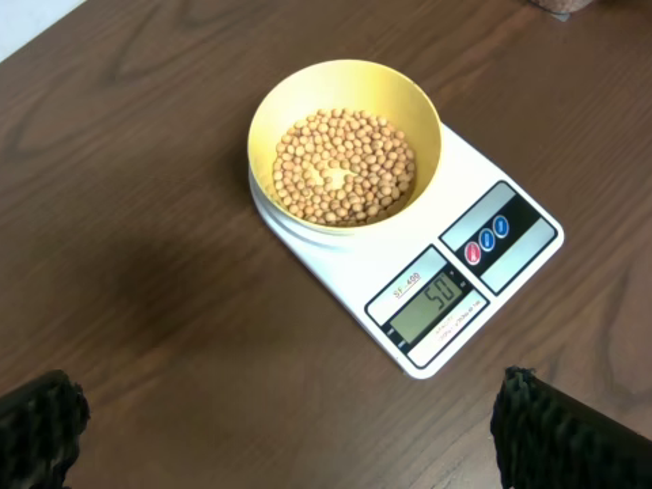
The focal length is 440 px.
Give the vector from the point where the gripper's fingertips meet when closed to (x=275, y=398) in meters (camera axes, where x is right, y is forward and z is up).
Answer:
(-0.027, 0.203, -0.071)

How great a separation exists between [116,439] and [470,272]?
0.879 ft

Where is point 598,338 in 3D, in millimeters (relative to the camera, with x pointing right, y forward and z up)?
(183, 309, -64)

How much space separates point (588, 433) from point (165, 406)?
0.927 ft

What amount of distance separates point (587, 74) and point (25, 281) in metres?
0.494

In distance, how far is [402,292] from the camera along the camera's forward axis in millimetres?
303

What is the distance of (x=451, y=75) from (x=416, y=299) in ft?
0.685

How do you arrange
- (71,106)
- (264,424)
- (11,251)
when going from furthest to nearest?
(71,106)
(11,251)
(264,424)

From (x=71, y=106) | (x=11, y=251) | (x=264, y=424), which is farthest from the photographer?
(x=71, y=106)

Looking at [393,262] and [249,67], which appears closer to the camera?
[393,262]

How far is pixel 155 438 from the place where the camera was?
0.949 feet

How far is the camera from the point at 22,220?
1.147ft

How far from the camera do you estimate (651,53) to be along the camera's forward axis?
0.393 m

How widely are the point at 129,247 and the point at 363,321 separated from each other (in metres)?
0.191

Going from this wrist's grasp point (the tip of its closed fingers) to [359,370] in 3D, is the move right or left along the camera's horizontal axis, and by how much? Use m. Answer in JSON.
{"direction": "right", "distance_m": 0.030}

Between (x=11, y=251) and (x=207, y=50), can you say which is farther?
(x=207, y=50)

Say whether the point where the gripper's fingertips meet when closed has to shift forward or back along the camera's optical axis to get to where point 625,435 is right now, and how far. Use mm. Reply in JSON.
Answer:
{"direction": "back", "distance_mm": 23}

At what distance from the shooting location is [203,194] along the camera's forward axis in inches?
13.94

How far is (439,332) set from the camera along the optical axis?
11.68 inches

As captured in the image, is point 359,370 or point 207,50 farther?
point 207,50

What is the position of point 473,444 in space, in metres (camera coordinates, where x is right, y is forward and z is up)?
(0.093, 0.286, -0.128)

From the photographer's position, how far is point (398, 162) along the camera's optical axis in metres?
0.306

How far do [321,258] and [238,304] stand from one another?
70 mm

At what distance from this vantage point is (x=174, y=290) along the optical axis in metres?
0.326

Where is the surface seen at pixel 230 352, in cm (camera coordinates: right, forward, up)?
(-6.8, 30.9, -7.7)

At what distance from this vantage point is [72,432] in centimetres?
9.2

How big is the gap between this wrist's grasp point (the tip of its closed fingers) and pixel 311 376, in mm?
215
